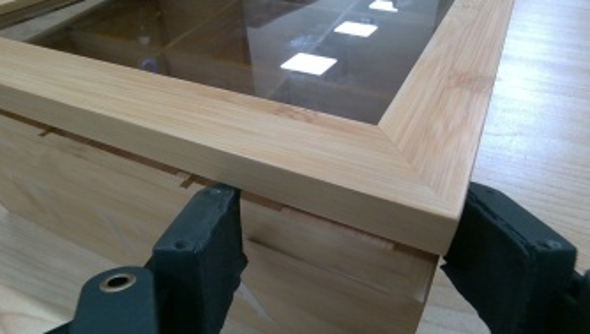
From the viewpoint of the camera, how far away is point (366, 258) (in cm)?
8.2

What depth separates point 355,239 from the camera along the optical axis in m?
0.079

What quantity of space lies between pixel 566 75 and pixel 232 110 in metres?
0.300

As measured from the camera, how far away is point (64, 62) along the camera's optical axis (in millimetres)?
120

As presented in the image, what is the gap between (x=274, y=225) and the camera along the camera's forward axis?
0.090 meters

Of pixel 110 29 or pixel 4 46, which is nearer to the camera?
pixel 4 46

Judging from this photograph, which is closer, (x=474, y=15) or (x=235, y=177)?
(x=235, y=177)

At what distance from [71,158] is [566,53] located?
356 millimetres

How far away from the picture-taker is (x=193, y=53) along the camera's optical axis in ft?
0.638

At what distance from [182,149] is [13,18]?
0.564 feet

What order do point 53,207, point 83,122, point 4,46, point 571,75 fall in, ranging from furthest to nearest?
point 571,75, point 53,207, point 4,46, point 83,122

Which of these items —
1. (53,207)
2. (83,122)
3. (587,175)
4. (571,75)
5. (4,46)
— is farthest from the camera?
(571,75)

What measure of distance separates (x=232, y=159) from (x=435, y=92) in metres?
0.052

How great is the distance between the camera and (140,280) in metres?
0.061

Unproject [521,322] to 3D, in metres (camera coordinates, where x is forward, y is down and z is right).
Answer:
(0.065, 0.028, 0.041)

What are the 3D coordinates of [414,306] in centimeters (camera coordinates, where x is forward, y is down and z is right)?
(8.4, 3.1, 2.7)

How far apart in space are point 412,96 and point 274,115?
0.033 metres

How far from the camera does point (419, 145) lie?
77mm

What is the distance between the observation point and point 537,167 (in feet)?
0.719

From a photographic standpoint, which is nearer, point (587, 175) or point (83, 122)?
point (83, 122)

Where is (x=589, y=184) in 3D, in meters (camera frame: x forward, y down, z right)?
(0.207, 0.010, 0.166)

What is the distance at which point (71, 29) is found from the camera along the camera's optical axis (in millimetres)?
212

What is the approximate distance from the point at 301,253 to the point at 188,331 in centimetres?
3.5
